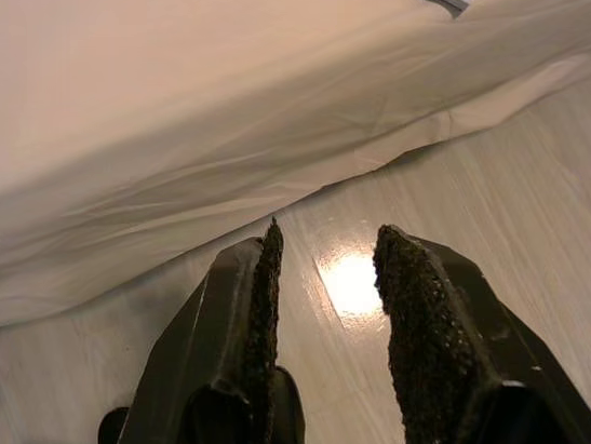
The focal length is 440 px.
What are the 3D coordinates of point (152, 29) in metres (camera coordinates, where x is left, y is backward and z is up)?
(0.091, -0.271, 0.122)

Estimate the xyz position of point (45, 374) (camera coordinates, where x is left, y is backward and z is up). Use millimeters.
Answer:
(376, -652, -229)

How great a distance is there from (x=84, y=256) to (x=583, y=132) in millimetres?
784

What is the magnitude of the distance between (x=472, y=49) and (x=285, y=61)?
15.6 centimetres

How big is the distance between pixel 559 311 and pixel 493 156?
26.5cm

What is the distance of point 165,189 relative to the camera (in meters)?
0.324

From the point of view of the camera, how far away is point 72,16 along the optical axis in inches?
10.58

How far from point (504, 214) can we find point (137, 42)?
62.7 centimetres

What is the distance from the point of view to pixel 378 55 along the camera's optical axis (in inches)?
11.47

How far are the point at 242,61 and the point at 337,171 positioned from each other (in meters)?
0.204

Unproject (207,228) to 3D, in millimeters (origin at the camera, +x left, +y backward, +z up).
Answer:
(87, -432, -6)

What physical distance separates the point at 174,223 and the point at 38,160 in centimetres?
13.9

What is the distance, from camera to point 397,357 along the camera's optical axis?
0.093 m

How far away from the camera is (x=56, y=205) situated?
28.4cm

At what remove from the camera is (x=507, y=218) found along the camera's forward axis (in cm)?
70.8

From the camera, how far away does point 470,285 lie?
0.074m

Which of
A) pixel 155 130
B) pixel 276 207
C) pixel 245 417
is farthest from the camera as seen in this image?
pixel 276 207

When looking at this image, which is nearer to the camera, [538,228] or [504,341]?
[504,341]

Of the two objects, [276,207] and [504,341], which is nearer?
[504,341]

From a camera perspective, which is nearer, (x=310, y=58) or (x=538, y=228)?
(x=310, y=58)

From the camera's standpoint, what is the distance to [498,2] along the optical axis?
0.966 feet

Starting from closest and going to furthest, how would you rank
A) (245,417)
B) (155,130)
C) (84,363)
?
(245,417), (155,130), (84,363)

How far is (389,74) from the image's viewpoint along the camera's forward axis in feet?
1.022
